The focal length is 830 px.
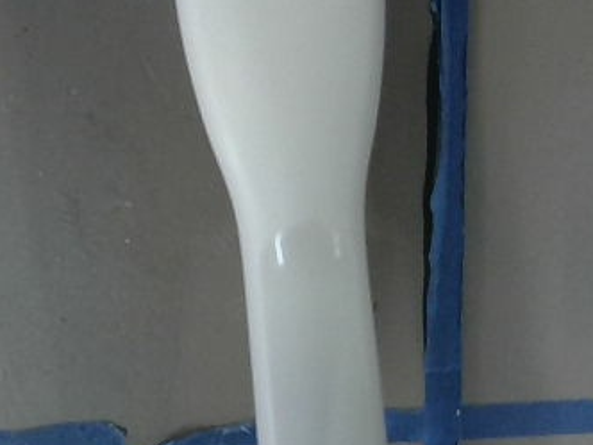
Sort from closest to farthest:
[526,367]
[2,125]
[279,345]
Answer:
[279,345], [2,125], [526,367]

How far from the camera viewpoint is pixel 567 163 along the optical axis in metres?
0.210

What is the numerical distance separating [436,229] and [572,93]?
0.047 metres

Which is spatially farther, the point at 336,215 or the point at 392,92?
the point at 392,92

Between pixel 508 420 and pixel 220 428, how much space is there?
0.252 ft

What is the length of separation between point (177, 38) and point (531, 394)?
0.427 feet

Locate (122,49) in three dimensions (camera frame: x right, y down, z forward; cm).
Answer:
(-4.2, -4.1, 19.7)

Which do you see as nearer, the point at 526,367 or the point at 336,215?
the point at 336,215

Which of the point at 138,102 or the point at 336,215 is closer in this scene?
the point at 336,215

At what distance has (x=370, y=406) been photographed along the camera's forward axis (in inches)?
5.24

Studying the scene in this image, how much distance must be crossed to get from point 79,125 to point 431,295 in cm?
9.8

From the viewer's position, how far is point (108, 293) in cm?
20.8

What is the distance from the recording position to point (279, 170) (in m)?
0.135

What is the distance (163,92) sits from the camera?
7.83 inches

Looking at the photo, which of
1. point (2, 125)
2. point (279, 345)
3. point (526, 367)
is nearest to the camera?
point (279, 345)

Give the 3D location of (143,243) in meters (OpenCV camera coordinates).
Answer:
(-0.038, 0.005, 0.206)

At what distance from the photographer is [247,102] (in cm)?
13.8

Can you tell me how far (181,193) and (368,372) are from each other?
0.086 m

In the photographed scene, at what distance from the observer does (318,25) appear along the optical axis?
0.480ft

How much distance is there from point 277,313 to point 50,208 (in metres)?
0.092

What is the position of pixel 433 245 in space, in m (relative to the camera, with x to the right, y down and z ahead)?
(0.035, 0.006, 0.210)

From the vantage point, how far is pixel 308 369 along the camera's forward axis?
13.1 centimetres

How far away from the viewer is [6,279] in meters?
0.205
